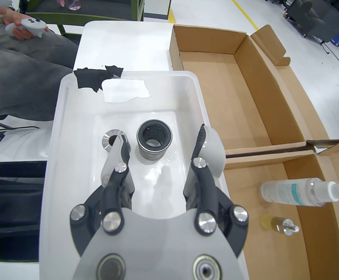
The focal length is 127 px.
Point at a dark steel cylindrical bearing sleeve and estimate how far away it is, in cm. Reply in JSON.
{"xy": [154, 139], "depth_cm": 24.0}
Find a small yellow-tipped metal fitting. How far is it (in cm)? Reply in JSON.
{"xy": [280, 226], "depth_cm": 18.1}
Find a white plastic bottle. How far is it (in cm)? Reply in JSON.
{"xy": [292, 190], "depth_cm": 17.7}
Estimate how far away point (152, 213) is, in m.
0.209
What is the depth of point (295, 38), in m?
2.004
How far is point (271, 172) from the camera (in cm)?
25.7
